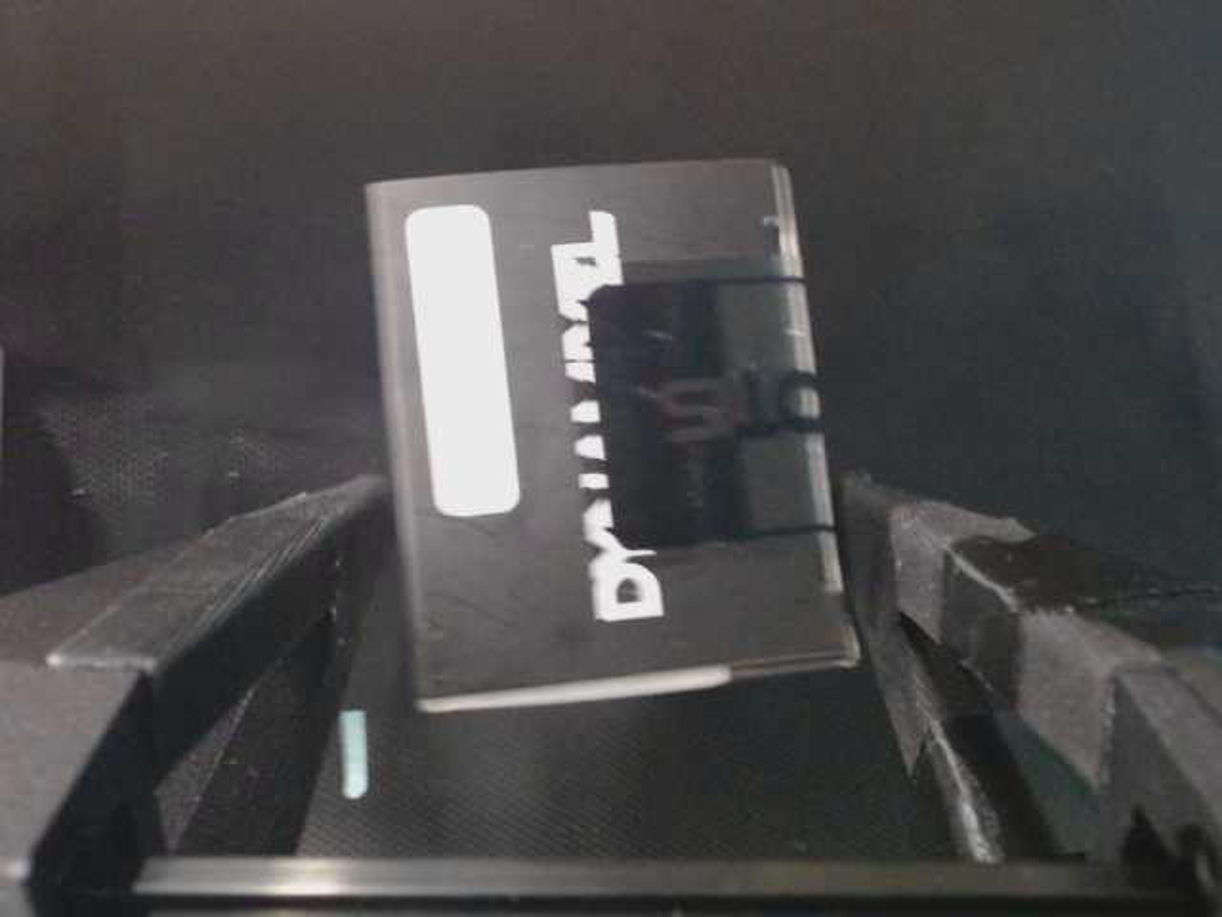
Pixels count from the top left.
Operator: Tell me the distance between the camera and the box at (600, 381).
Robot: 13.9 cm
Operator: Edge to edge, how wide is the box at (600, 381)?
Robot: 4.9 cm
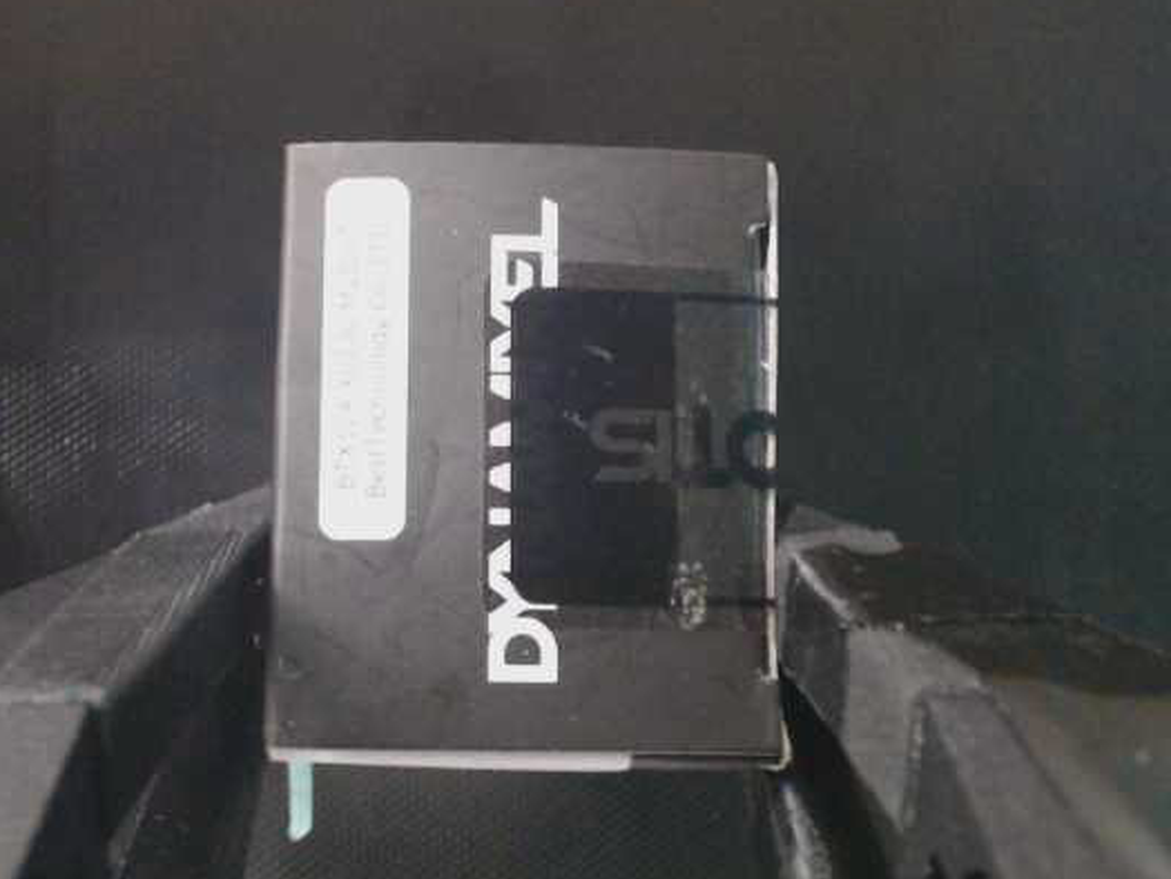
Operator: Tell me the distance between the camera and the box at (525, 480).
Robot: 13.0 cm
